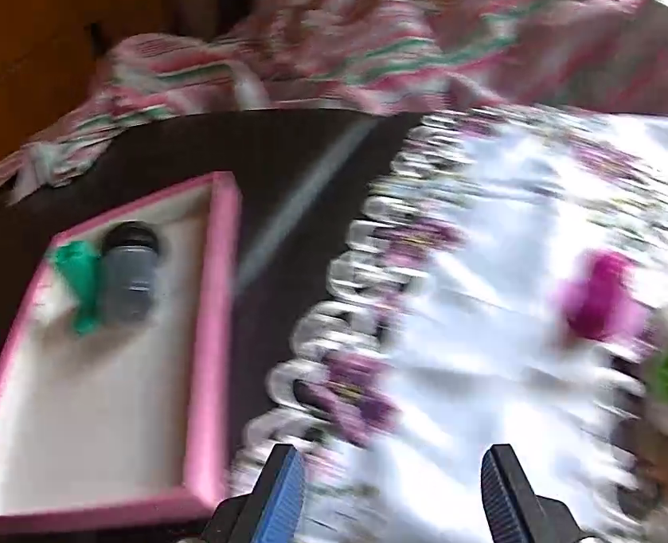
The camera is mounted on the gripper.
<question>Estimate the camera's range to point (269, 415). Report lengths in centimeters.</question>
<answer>26.7 cm.</answer>
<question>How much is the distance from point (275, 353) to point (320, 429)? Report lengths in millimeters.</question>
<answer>66 mm.</answer>
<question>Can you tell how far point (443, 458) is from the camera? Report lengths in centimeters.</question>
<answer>22.7 cm.</answer>
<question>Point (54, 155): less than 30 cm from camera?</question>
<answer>No.</answer>
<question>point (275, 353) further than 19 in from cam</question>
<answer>No.</answer>
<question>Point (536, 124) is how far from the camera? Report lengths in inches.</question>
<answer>17.3 in.</answer>
